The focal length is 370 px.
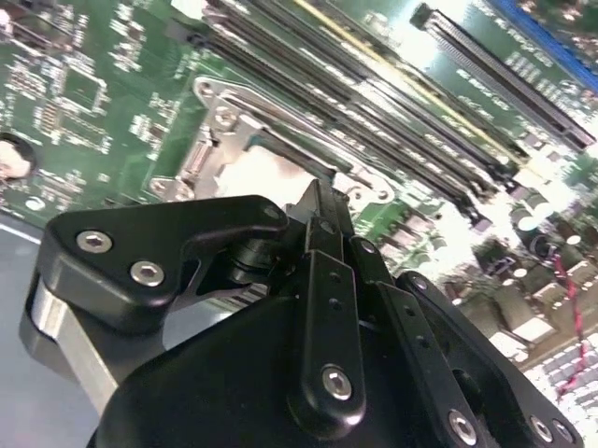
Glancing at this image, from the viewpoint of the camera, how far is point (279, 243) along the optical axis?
0.113 metres

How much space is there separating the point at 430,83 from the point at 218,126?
91 millimetres

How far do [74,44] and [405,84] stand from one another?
136mm

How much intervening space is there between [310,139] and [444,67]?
0.061m

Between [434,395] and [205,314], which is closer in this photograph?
[434,395]

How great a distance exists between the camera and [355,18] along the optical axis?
0.138 meters

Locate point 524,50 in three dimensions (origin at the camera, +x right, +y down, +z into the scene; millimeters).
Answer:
(88, -66, 142)

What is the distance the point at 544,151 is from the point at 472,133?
3.6 centimetres

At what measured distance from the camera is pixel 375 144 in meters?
0.166

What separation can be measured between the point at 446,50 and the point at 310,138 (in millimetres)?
64

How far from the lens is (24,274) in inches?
7.29

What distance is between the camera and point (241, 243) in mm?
105

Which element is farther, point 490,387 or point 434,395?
point 490,387

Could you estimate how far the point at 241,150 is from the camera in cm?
16.5

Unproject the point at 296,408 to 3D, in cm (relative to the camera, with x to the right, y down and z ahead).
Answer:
(0.0, 3.1, 6.2)

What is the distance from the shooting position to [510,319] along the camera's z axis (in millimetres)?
201

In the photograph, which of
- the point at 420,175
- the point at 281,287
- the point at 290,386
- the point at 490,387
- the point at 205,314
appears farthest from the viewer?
the point at 205,314

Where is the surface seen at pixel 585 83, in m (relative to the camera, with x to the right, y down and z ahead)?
(0.117, -0.056, 0.149)

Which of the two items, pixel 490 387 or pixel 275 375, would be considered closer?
pixel 275 375

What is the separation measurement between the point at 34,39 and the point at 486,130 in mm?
184

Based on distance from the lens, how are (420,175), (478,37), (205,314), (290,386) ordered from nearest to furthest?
(290,386)
(478,37)
(420,175)
(205,314)

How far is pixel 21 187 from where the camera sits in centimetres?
18.9

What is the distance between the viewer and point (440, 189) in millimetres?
177
